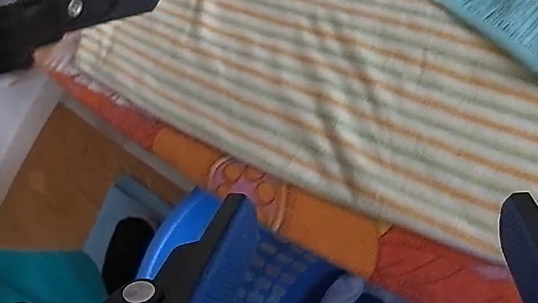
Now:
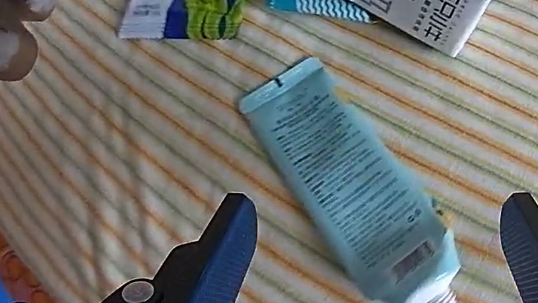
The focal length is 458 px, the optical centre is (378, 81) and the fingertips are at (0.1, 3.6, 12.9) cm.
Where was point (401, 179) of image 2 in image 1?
out of view
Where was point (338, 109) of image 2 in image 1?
out of view
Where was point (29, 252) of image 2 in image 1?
[251, 151]
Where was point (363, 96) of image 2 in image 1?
out of view
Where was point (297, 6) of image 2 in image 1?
out of view
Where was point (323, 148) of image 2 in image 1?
[502, 6]
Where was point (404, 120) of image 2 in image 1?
out of view
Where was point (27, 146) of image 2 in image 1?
[234, 73]
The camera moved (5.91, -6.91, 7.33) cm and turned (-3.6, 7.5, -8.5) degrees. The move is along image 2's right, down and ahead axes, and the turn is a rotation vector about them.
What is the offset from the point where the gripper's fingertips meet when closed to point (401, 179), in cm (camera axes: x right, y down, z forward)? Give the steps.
Same point in image 1: out of view, so can't triangulate
Depth: about 14.9 cm
Right of the camera = (x - centre x) * depth / focal length = (401 - 378) * 14.9 / 458 = 0.7 cm
Down from the camera = (y - centre y) * depth / focal length = (179 - 81) * 14.9 / 458 = 3.2 cm
From the fingertips = (right, down, depth) - fingertips = (0.7, 3.2, 14.9) - (0.1, 3.6, 12.9) = (0.6, -0.4, 2.0) cm
If I closed now, would that point be between the fingertips? no
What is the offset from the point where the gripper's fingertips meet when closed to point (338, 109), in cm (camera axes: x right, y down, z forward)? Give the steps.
Same point in image 1: out of view, so can't triangulate
Depth: about 16.7 cm
Right of the camera = (x - centre x) * depth / focal length = (338 - 378) * 16.7 / 458 = -1.5 cm
Down from the camera = (y - centre y) * depth / focal length = (109 - 81) * 16.7 / 458 = 1.0 cm
From the fingertips = (right, down, depth) - fingertips = (-1.5, 1.0, 16.7) - (0.1, 3.6, 12.9) = (-1.6, -2.6, 3.8) cm
If I closed now, would that point be between the fingertips? no
